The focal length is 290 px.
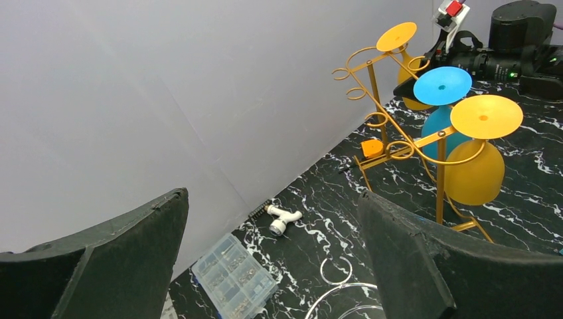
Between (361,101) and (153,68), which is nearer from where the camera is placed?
(153,68)

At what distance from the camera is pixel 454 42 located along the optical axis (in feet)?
1.63

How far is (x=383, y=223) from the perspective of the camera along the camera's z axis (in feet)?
0.38

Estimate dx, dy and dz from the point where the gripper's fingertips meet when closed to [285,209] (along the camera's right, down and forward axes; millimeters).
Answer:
(29, 113, 655)

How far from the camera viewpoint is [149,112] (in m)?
0.56

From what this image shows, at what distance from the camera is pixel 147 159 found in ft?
1.96

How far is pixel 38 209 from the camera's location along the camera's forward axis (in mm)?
526

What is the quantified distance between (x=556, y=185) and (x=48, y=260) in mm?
831

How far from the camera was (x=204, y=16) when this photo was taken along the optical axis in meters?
0.53

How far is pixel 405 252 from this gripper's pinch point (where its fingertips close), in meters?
0.07

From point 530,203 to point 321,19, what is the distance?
60.3 centimetres

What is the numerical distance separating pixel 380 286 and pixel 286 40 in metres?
0.62

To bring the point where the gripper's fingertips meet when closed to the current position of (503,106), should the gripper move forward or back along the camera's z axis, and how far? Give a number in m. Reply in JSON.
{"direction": "forward", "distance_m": 0.207}

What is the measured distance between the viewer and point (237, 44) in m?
0.59

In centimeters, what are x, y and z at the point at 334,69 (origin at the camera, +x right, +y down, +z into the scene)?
(15.7, -24.7, 76.4)

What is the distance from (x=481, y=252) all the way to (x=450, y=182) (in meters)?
0.44

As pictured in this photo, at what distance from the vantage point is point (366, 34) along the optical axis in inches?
30.28

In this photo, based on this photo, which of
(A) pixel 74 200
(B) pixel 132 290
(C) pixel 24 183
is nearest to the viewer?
(B) pixel 132 290

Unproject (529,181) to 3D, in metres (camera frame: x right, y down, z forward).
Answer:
(0.553, 0.041, 0.619)

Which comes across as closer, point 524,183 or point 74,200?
point 74,200

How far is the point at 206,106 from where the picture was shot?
615 millimetres

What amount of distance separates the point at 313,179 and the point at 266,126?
223 millimetres

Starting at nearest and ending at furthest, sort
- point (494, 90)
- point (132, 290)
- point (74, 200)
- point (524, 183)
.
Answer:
point (132, 290)
point (74, 200)
point (524, 183)
point (494, 90)

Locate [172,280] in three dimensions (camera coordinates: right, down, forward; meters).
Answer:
(-0.282, 0.321, 0.778)

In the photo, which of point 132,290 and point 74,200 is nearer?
point 132,290

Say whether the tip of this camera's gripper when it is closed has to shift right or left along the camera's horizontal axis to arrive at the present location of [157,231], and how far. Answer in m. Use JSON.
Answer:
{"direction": "left", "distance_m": 0.045}

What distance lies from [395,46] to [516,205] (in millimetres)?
430
